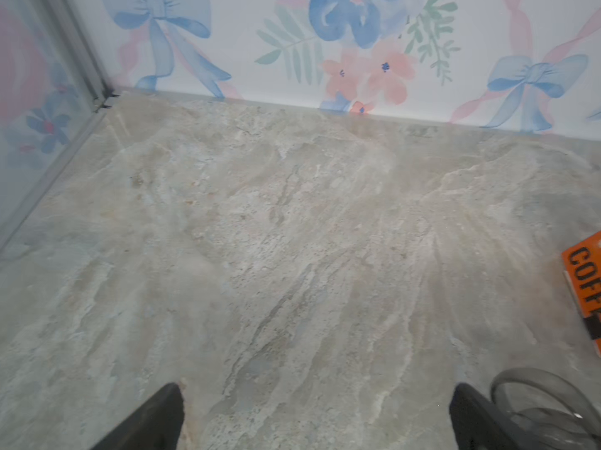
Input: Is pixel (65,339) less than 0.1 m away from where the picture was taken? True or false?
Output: false
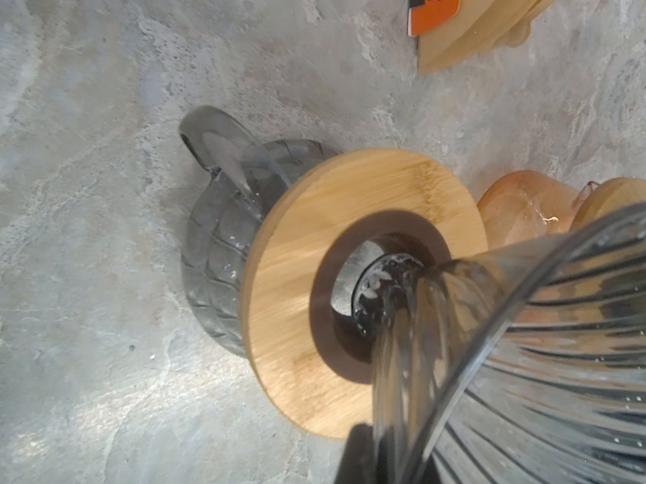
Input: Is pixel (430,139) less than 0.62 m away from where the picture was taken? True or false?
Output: true
